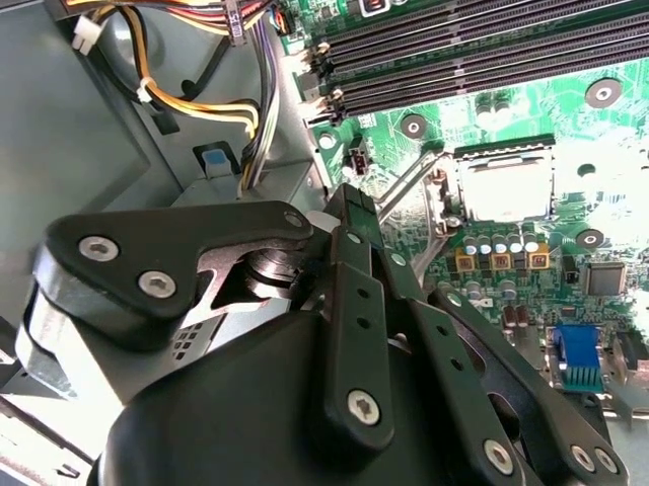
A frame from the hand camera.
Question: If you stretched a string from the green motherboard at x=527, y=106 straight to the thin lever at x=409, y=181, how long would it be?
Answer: Looks like 6.2 cm.

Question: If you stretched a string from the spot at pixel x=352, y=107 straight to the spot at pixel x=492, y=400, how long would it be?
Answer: Looks like 13.5 cm.

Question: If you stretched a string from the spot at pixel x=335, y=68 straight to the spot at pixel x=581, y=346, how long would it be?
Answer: Looks like 20.5 cm.

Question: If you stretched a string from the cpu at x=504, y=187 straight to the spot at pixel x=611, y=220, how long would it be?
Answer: Looks like 5.6 cm.

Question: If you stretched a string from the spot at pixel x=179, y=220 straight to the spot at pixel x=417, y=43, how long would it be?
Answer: Looks like 12.2 cm.

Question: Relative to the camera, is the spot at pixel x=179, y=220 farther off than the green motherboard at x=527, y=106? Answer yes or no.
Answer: no

